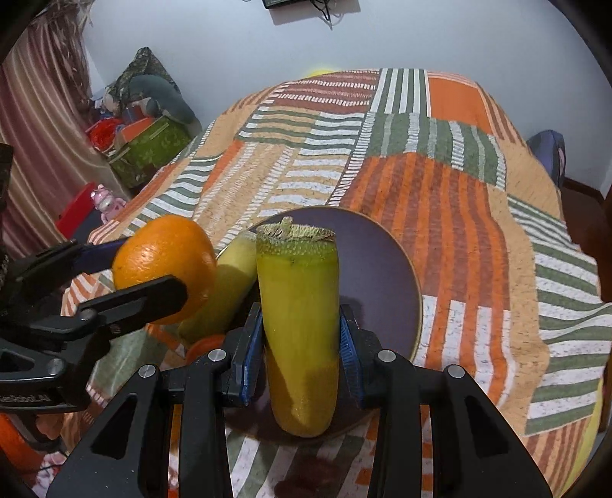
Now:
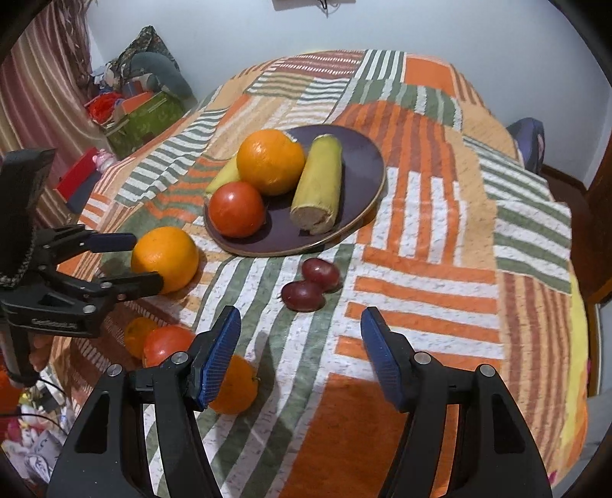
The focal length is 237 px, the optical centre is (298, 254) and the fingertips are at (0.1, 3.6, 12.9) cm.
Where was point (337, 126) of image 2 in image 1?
[353, 211]
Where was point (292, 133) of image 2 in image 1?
[294, 214]
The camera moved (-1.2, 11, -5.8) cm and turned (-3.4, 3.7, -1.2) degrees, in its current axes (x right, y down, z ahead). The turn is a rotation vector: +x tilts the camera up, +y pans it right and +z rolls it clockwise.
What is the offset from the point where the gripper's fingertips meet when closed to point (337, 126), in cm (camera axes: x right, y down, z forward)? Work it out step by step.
Same point in image 1: (353, 211)
Lens distortion: too large to triangulate
Depth by eye ~ 25.1 cm
Right of the camera ~ 4.7 cm
Down from the camera ~ -15.3 cm
From the fingertips = (right, down, depth) - fingertips = (4.7, -15.3, 25.1) - (0.1, 3.6, 12.9) = (4.6, -18.9, 12.2) cm
If I closed now, would that point be between the fingertips? no
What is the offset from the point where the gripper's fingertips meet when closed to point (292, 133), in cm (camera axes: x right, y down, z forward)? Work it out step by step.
Same point in image 1: (294, 214)
Lens distortion: too large to triangulate
Depth by eye ~ 27.4 cm
Right of the camera ~ -0.8 cm
Down from the camera ~ -15.5 cm
From the fingertips = (right, down, depth) - fingertips = (-0.8, -15.5, 27.4) - (0.1, 3.6, 12.9) = (-0.9, -19.1, 14.5) cm
If I closed now, would that point be between the fingertips? no
